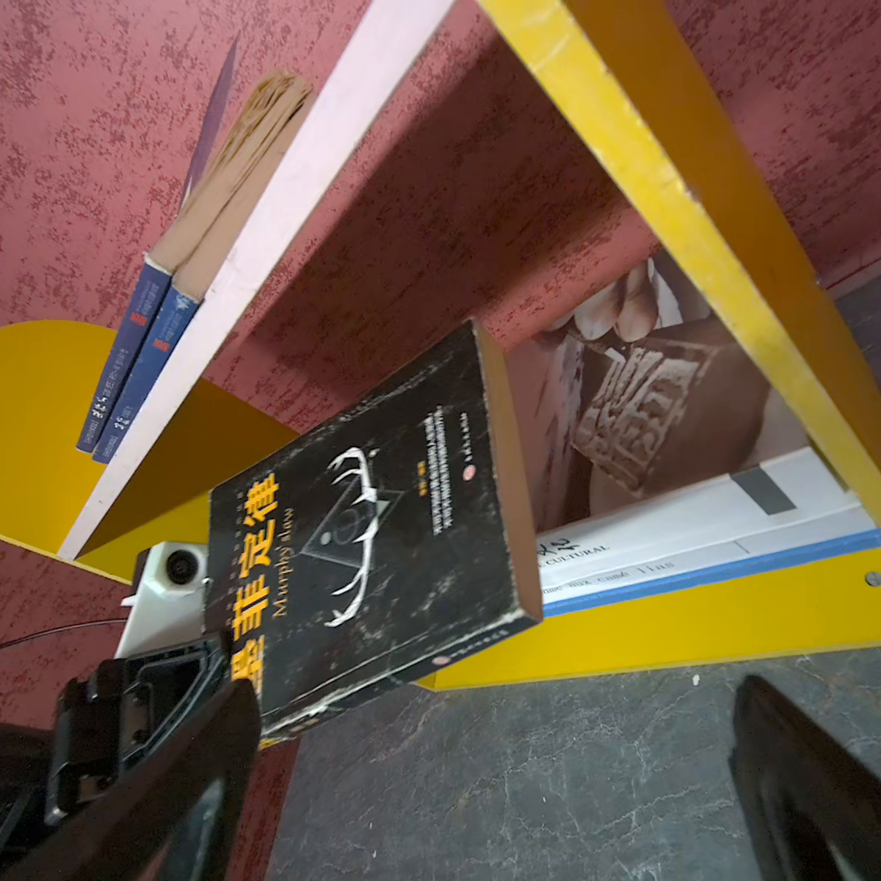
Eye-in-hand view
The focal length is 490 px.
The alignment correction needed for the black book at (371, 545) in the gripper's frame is 0.055 meters left and 0.058 meters down.
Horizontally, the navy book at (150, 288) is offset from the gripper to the left.
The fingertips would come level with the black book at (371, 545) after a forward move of 0.119 meters.
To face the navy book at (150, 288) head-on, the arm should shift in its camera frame up.
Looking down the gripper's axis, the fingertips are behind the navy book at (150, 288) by 0.105 meters.
